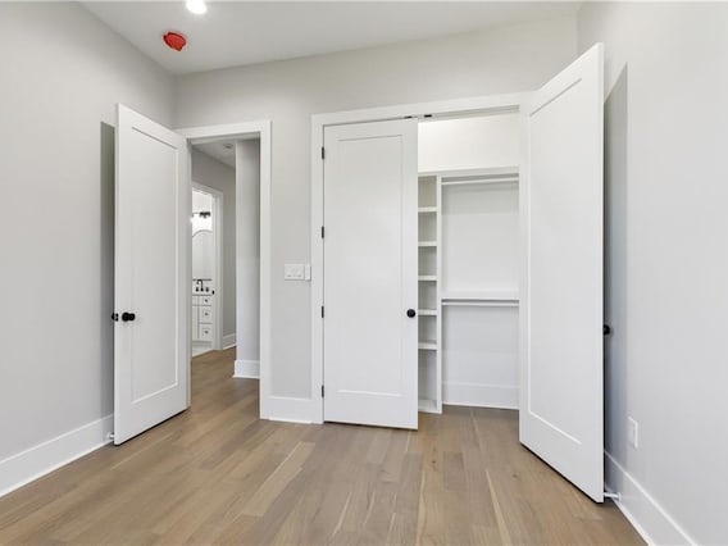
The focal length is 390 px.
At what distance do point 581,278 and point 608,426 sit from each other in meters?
0.82

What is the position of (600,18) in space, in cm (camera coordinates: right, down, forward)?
(133, -144, 229)

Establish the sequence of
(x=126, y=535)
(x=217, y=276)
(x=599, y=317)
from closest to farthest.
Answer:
(x=126, y=535), (x=599, y=317), (x=217, y=276)

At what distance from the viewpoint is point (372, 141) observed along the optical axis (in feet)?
9.55

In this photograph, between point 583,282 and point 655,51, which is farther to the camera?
point 583,282

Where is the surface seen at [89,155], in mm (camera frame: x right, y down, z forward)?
(-1791, -764, 2474)

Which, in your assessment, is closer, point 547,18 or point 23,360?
point 23,360

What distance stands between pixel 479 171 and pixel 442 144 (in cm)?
45

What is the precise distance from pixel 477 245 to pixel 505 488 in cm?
195

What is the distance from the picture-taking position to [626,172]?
1.96 m

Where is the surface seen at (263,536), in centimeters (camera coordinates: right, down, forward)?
(-43, 112, 166)

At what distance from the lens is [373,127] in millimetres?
2908

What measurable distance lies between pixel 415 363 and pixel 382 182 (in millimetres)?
1336

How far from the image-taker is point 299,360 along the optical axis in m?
3.03

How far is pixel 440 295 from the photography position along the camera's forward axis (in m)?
3.24

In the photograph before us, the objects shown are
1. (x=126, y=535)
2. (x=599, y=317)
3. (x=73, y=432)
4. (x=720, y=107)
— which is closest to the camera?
(x=720, y=107)

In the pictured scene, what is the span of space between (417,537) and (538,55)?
2.94 meters

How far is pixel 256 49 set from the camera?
2912 mm

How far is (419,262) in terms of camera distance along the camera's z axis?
11.4ft

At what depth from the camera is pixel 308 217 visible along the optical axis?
3.01 metres

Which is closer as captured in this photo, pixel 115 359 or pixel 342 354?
pixel 115 359

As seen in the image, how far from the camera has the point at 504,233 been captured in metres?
3.42

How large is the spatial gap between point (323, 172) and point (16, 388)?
229cm
